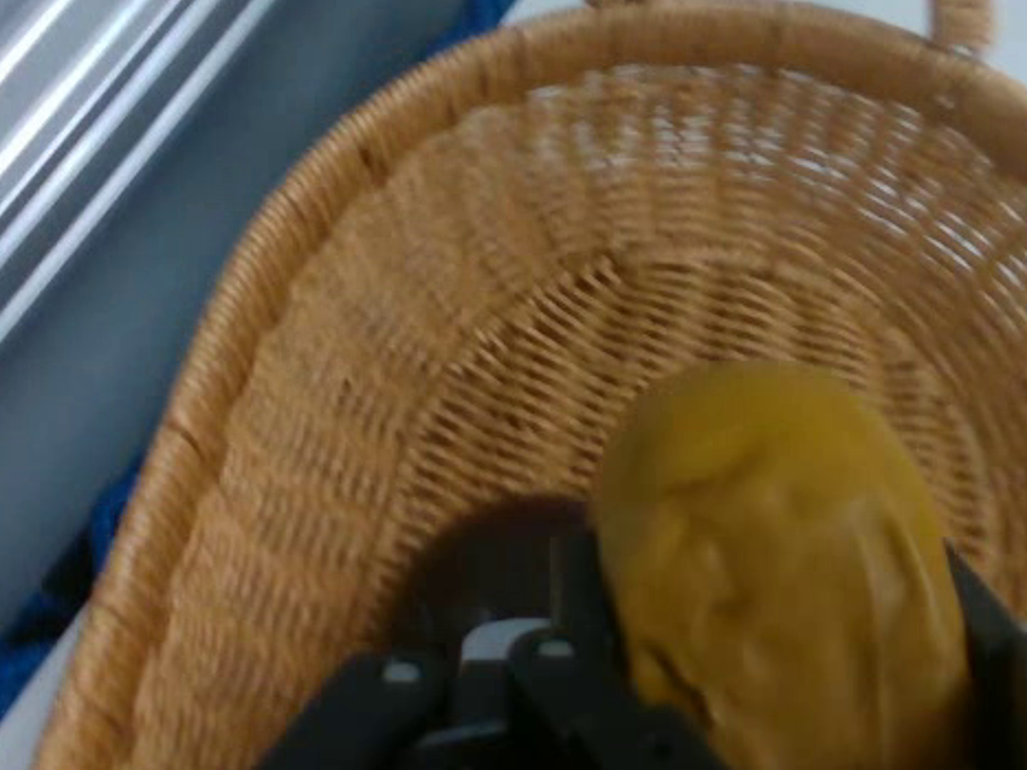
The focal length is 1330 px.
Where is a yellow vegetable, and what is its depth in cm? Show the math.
Location: (775, 557)
Opposite edges: (621, 620), (946, 563)
Span in the image = √((946 - 621)² + (620 - 563)²) = 330 px
Physical span ≈ 3.7 cm
Depth = focal length × physical span / span in the image = 1330 × 3.7 / 330 = 14.9 cm
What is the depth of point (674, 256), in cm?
41.4
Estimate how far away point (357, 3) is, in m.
0.74
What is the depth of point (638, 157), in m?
0.41
